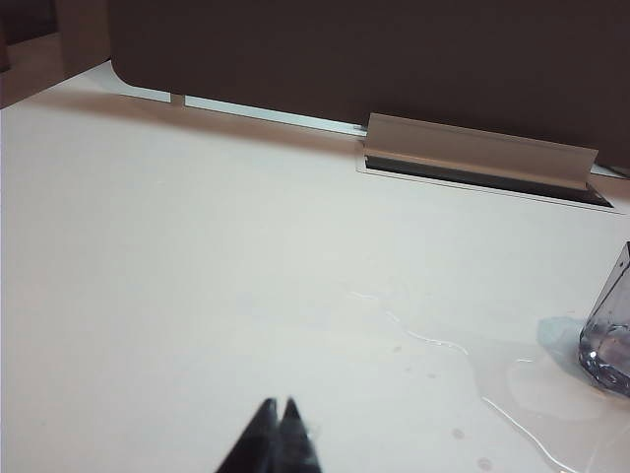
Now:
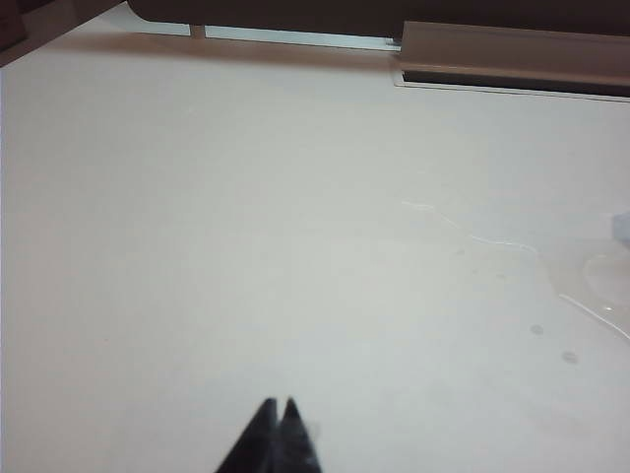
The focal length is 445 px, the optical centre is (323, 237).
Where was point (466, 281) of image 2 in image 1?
[399, 378]
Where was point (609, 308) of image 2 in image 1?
[524, 414]
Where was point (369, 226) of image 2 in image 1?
[317, 315]
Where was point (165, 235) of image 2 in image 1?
[119, 313]
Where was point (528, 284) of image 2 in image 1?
[455, 385]
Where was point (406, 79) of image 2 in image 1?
[368, 165]
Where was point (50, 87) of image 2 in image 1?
[26, 145]
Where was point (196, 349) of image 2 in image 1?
[133, 439]
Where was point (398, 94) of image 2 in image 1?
[359, 180]
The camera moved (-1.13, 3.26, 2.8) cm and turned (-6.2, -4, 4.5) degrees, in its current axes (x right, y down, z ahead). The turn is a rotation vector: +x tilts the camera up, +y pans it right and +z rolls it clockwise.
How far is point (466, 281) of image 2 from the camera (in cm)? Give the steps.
Match in image 1: (399, 378)
Lens distortion: small
Without the rotation = (399, 378) rotated by (6.2, 4, -4.5) degrees = (438, 321)
Parallax in y = 321 - 281 = 40 px
Pixels from centre = 321 - 237 = 84 px
Depth = (focal length * move down - pixels from centre * move ahead) / parallax = (445 * 3.26 - 84 * 2.8) / 40 = (1450.7 - 235.2) / 40 = 1215.5 / 40 = 30.4 cm
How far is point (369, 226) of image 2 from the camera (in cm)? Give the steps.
Match in image 1: (317, 315)
Lens distortion: small
Without the rotation = (317, 315) rotated by (6.2, 4, -4.5) degrees = (352, 265)
Parallax in y = 265 - 226 = 39 px
Pixels from centre = 265 - 237 = 28 px
Depth = (focal length * move down - pixels from centre * move ahead) / parallax = (445 * 3.26 - 28 * 2.8) / 39 = (1450.7 - 78.4) / 39 = 1372.3 / 39 = 35.2 cm
